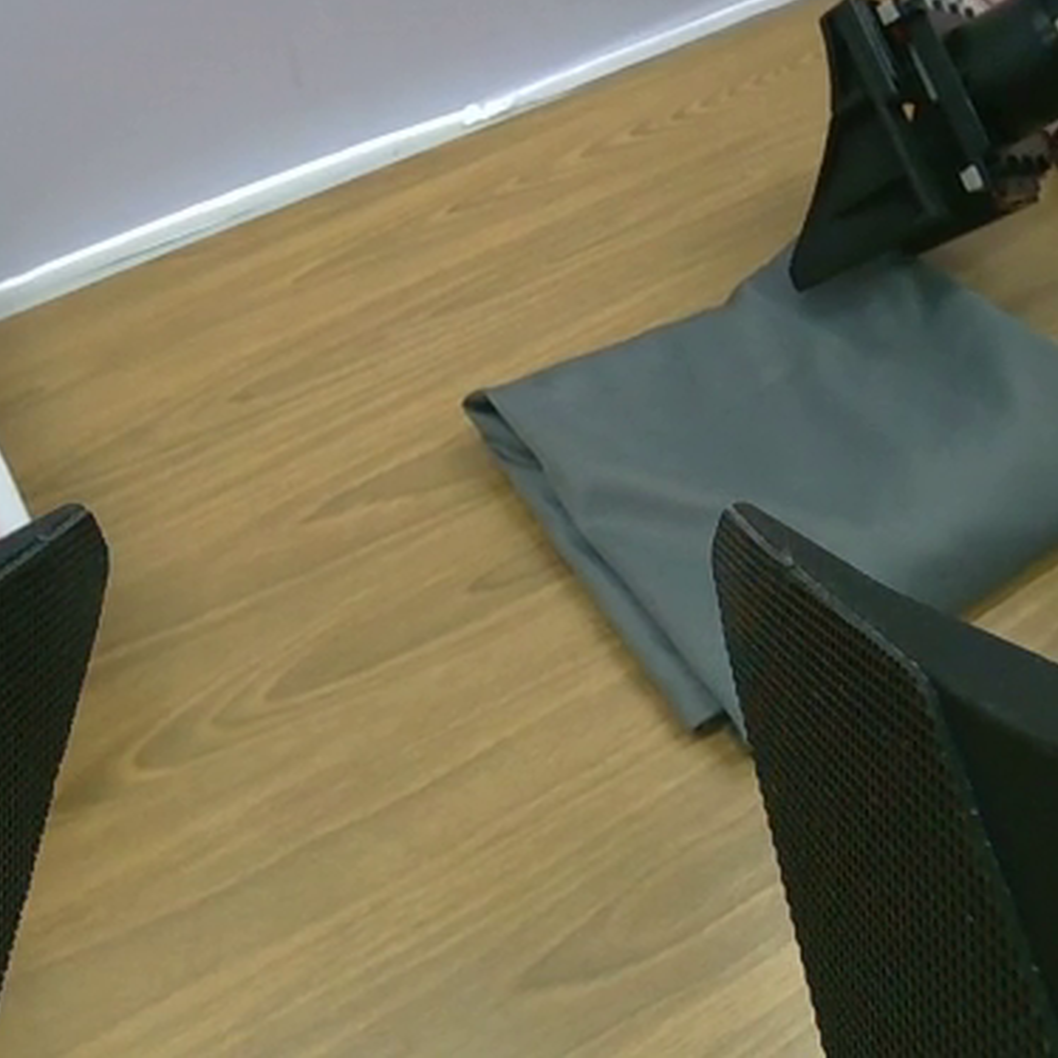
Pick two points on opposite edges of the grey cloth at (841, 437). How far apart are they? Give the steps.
Actual size: about 22.3 cm
Opposite edges: (579, 574), (1039, 335)
Size in the image = sqrt((1039 - 579)^2 + (574 - 335)^2) = 518 px
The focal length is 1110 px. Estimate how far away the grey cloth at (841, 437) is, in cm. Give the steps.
Distance from the camera = focal length * actual size / size in the image = 1110 * 22.3 / 518 = 47.8 cm
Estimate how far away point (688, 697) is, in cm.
41.8
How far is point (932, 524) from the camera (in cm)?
44.1
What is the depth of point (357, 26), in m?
0.664
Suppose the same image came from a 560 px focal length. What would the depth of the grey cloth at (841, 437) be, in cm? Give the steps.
Distance from the camera = focal length * actual size / size in the image = 560 * 22.3 / 518 = 24.1 cm
